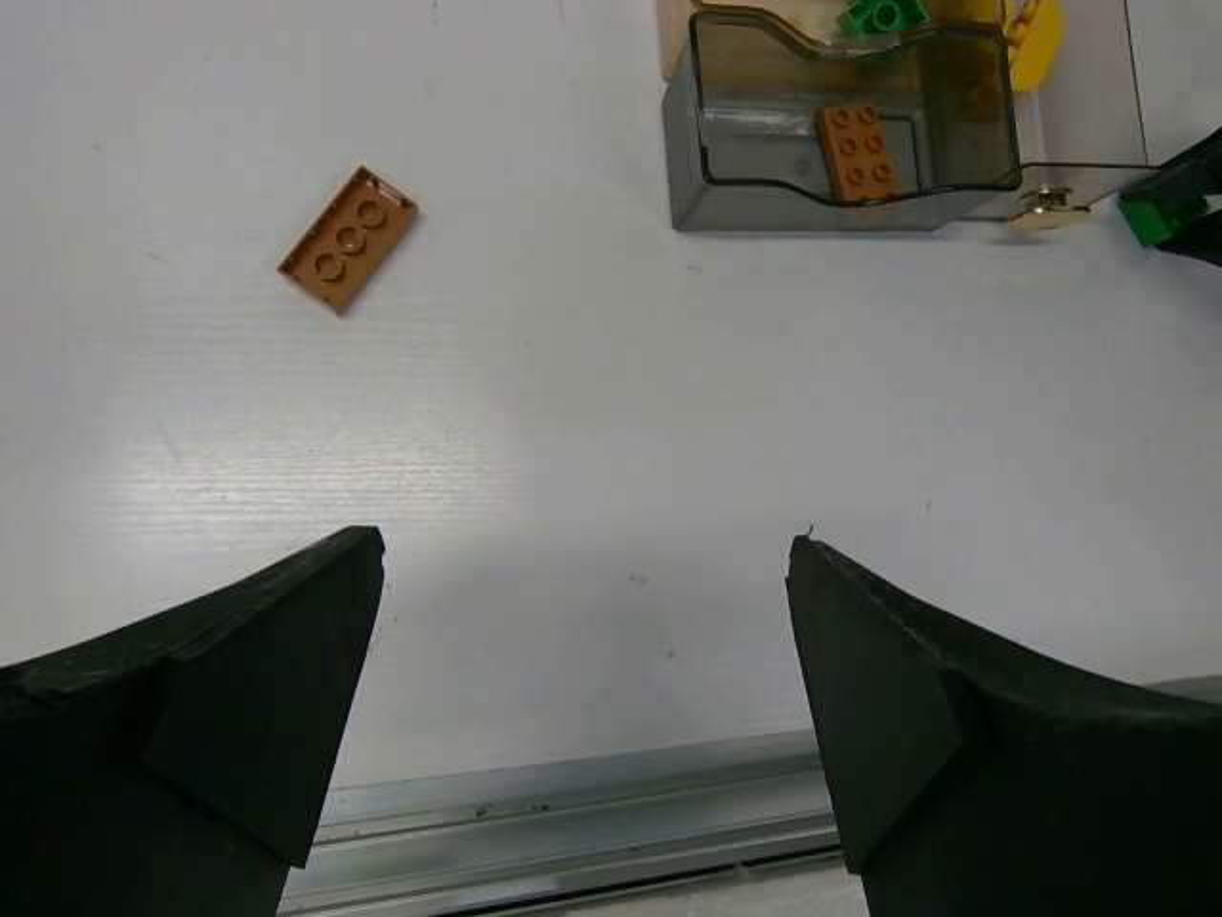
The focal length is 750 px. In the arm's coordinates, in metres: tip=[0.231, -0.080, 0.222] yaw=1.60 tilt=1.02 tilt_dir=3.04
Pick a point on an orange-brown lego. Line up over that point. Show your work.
Orange-brown lego: pixel (363, 224)
Spot straight below the gripper: (507, 553)
Offset right in the picture ≈ -0.072 m
Offset up in the picture ≈ 0.150 m
Picture right, in the arm's axes = (cos(yaw), sin(yaw)) = (cos(1.60), sin(1.60)) = (-0.029, 1.000)
Picture up, in the arm's axes = (-sin(yaw), cos(yaw)) = (-1.000, -0.029)
Move = offset right × picture right + offset up × picture up = -0.072 × (-0.029, 1.000) + 0.150 × (-1.000, -0.029) = (-0.148, -0.076) m
Target = tip + move = (0.231, -0.080) + (-0.148, -0.076) = (0.083, -0.156) m
Distance to move = √((-0.148)² + (-0.076)²) = 0.166 m
Lined up to begin with (within 0.02 m)? 0.166 ≥ 0.02, so no
